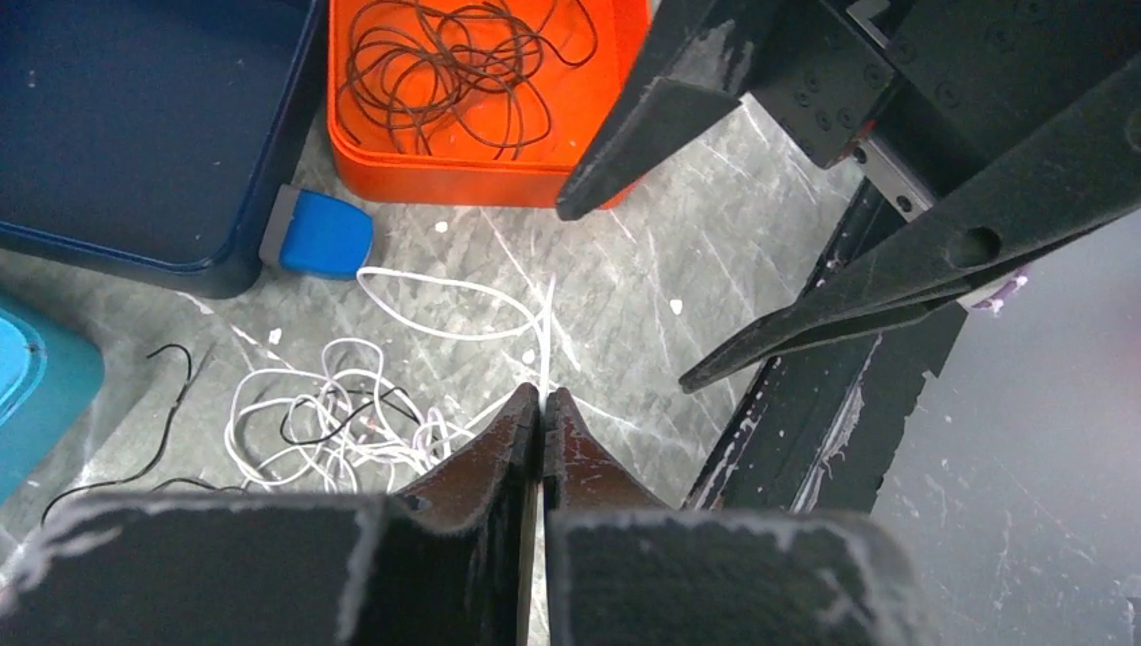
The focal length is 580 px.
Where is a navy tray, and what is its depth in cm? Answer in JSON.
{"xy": [160, 90], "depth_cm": 31.8}
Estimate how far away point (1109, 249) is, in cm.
51.8
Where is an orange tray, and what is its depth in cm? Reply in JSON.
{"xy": [454, 175], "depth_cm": 31.4}
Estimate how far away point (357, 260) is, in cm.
31.6
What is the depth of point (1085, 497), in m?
0.46
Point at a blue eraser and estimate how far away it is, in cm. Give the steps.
Pixel: (319, 229)
Opposite edges: (269, 222), (368, 250)
Span in the image = sqrt((368 - 269)^2 + (250 - 222)^2) = 103 px
Physical span: about 5.2 cm
Depth = focal length * physical span / span in the image = 580 * 5.2 / 103 = 29.3 cm
